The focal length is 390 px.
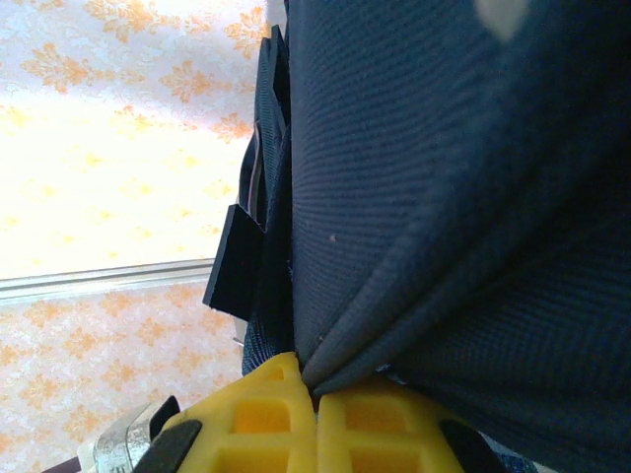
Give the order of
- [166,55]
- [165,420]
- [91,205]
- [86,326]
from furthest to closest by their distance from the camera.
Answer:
1. [86,326]
2. [91,205]
3. [166,55]
4. [165,420]

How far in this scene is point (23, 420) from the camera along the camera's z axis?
64.2 centimetres

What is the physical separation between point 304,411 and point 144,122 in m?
0.485

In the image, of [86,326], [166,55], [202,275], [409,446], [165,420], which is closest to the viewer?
[409,446]

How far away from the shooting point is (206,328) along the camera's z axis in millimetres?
815

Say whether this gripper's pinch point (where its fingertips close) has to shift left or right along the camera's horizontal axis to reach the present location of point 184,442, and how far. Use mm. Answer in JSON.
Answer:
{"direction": "left", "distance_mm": 21}

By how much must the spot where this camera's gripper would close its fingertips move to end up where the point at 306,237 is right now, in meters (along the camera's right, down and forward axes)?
(-0.003, -0.034, -0.010)

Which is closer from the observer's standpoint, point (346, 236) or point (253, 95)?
point (346, 236)

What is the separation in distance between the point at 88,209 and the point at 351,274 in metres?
0.642

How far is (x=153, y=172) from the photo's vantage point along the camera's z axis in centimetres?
55.7

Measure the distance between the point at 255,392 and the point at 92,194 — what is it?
0.594 m

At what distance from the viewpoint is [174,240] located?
0.749 meters

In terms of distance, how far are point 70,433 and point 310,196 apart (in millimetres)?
797

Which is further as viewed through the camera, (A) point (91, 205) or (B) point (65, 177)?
(A) point (91, 205)

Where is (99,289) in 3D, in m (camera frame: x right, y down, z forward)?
(-0.443, 0.113, 0.769)

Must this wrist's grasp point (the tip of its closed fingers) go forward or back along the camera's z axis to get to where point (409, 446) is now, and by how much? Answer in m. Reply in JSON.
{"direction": "back", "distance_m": 0.035}

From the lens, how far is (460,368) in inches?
2.47

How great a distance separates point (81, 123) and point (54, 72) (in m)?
0.073

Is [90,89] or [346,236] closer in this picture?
[346,236]

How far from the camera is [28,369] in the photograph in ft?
2.215

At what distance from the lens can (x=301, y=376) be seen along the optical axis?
3.17 inches

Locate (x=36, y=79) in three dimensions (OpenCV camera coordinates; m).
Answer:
(-0.284, -0.155, 0.384)

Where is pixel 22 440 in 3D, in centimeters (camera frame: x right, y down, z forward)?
(-48.9, 34.2, 62.9)

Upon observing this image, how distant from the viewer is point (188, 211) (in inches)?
26.32

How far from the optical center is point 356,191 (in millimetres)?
64

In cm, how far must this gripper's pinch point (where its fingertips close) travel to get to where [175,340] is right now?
77.2

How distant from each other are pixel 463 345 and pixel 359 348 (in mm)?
17
